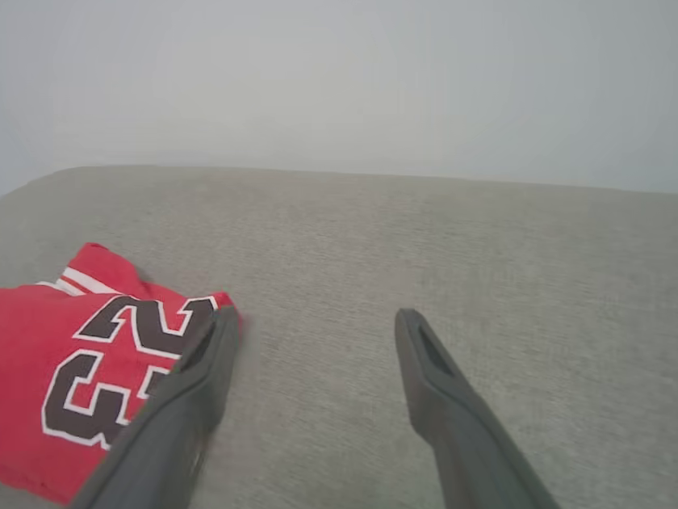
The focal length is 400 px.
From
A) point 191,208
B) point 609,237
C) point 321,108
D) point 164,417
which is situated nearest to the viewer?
point 164,417

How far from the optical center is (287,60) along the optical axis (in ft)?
1.76

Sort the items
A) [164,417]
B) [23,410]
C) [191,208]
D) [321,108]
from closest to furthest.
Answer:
[164,417]
[23,410]
[191,208]
[321,108]

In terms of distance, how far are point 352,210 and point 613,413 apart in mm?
234

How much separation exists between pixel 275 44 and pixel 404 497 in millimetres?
538

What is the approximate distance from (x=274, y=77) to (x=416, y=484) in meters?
0.53

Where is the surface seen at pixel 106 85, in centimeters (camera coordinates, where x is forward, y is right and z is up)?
(63.3, -39.2, 28.6)

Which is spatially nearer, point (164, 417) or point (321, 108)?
point (164, 417)

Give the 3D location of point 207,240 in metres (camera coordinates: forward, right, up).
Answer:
(0.358, -0.121, 0.012)

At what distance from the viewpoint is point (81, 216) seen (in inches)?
18.27

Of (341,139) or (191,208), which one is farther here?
(341,139)

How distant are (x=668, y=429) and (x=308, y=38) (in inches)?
20.57

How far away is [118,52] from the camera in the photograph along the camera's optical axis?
59.6 cm

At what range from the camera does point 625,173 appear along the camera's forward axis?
500mm

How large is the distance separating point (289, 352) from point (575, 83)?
0.45 meters

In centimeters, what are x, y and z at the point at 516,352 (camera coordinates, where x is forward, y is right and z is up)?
(22.5, 9.7, -5.4)

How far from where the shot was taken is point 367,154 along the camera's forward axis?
0.59 metres

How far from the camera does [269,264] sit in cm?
31.2

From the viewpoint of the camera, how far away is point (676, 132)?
45.5cm

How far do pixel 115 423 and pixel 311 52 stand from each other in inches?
19.41

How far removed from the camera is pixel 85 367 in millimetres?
198

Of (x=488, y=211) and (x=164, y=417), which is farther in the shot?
(x=488, y=211)

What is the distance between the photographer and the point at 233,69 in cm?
56.7
